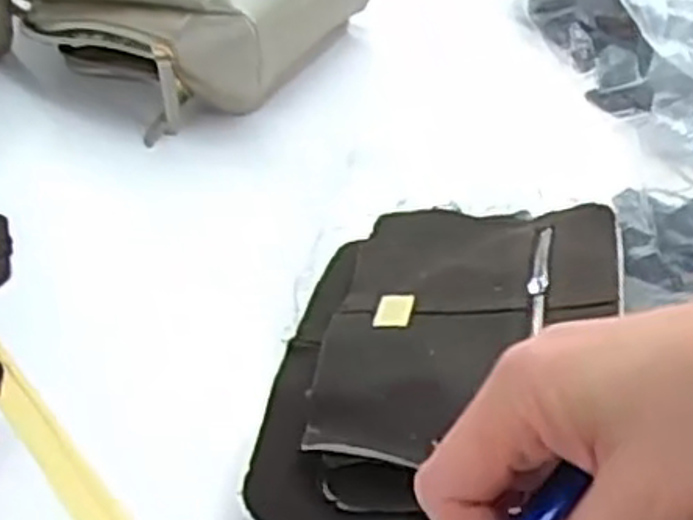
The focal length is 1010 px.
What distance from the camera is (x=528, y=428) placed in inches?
10.21

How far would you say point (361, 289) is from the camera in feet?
1.618

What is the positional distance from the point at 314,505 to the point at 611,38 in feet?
1.520

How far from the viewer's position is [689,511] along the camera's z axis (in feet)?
0.800

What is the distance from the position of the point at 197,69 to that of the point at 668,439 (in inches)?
18.73

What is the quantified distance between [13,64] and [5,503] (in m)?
0.407

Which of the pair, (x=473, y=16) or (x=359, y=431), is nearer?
(x=359, y=431)

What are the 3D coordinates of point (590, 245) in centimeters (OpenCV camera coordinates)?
(12.2, -0.7, 49.7)

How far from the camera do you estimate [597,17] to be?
71.9 centimetres

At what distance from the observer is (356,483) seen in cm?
40.1

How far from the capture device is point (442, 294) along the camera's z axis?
482 mm

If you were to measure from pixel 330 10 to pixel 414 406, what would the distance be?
36.4 cm

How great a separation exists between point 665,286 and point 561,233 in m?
0.066

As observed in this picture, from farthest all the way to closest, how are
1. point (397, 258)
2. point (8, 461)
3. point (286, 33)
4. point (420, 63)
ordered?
point (420, 63), point (286, 33), point (397, 258), point (8, 461)

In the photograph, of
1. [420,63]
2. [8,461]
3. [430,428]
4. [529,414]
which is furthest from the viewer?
[420,63]

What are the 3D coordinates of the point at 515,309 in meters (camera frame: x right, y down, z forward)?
(0.078, 0.023, 0.461)

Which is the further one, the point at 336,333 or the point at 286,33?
the point at 286,33

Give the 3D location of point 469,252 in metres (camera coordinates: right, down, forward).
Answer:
(0.063, -0.004, 0.512)

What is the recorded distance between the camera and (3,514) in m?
0.426

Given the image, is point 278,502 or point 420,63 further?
point 420,63

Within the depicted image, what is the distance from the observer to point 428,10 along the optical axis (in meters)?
1.204

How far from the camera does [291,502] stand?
16.00 inches
